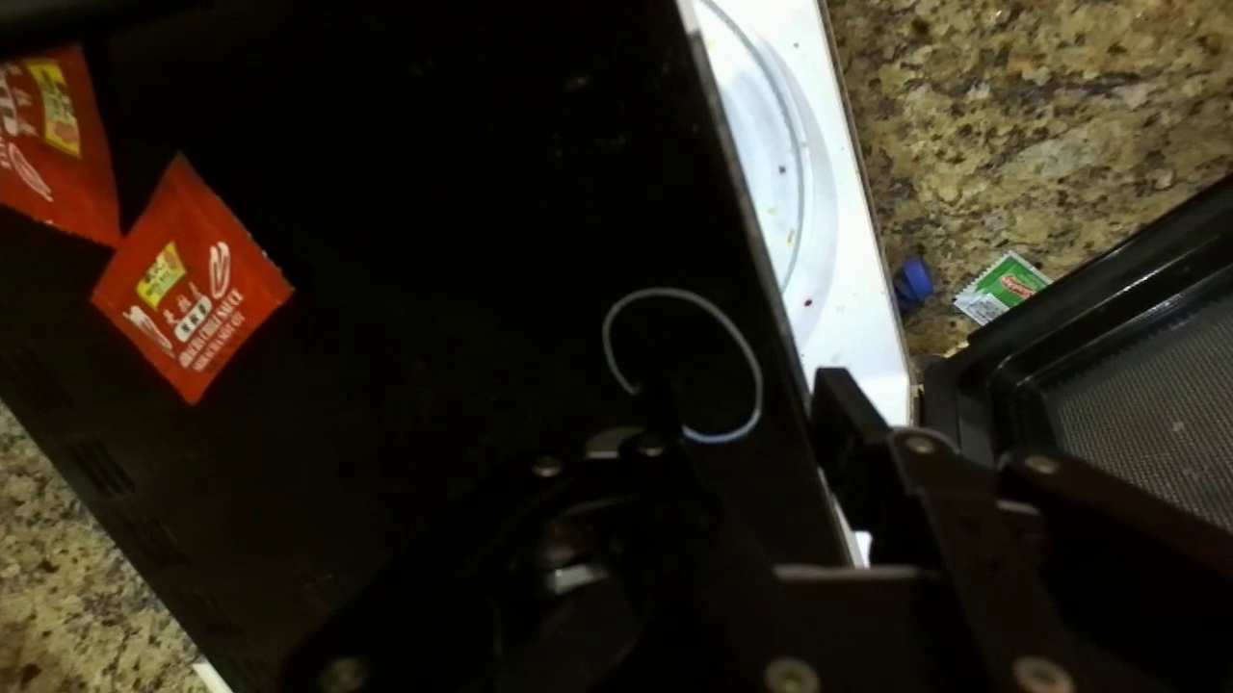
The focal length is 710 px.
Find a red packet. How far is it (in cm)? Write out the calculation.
Location: (190, 290)
Endpoints: (133, 225), (244, 341)
Apparent span = √((244 − 133)² + (341 − 225)²) = 161 px
True span ≈ 4.5 cm
Distance = focal length × true span ÷ apparent span = 710 × 4.5 ÷ 161 = 19.8 cm
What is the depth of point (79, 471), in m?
0.29
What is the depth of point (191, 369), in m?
0.22
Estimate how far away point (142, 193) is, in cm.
19.8
